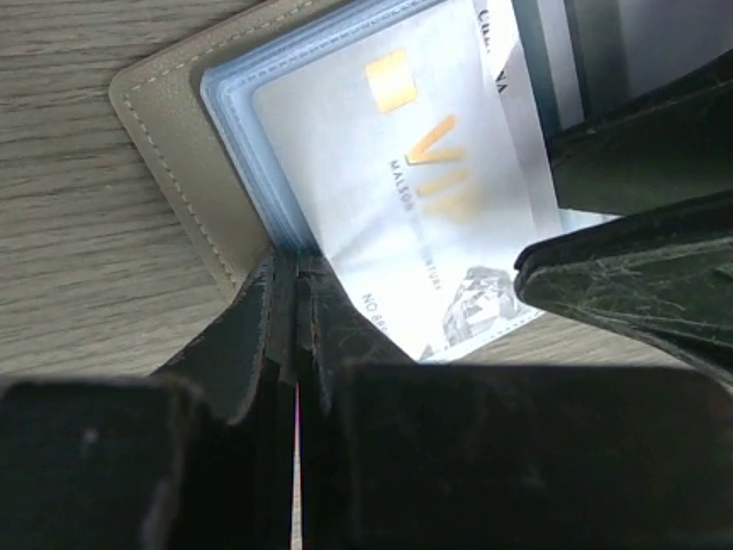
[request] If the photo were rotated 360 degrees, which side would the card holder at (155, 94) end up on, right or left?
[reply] Left.
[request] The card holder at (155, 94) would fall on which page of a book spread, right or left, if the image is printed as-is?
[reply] Left.
